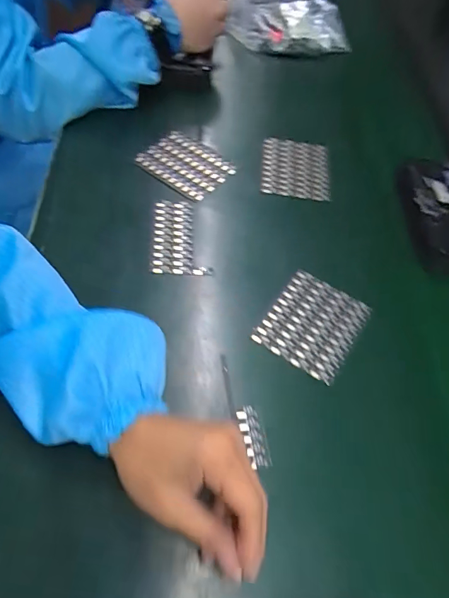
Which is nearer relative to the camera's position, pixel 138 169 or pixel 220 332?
pixel 220 332

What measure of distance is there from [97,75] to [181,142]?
0.127 metres

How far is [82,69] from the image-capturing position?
1.633 ft

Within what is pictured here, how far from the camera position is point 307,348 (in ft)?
1.189

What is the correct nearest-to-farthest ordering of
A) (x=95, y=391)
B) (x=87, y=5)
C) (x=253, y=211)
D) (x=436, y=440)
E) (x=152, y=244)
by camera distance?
(x=95, y=391), (x=436, y=440), (x=152, y=244), (x=253, y=211), (x=87, y=5)

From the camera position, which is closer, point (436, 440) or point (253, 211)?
point (436, 440)

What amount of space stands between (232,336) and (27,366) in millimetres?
175

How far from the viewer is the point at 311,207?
0.470 meters

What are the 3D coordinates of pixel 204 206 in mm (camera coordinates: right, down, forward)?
(-23, -101, 453)

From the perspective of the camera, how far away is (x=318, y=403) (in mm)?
339

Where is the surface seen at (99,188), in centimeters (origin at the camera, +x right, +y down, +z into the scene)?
(-14.0, -12.2, 44.9)

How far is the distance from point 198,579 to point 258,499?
9.0cm

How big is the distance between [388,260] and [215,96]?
339 mm

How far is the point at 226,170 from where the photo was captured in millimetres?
492

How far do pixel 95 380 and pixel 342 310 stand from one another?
0.248m

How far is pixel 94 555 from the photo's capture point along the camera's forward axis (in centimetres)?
25.3

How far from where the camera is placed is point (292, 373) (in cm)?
34.8

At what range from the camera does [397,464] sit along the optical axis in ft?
1.102

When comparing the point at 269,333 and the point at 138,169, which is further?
the point at 138,169

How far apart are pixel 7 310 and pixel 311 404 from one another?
253mm

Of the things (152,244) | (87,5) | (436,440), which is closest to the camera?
(436,440)

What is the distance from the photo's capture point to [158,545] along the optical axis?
0.259m

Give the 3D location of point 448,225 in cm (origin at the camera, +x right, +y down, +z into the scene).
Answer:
(23.7, -7.5, 45.4)
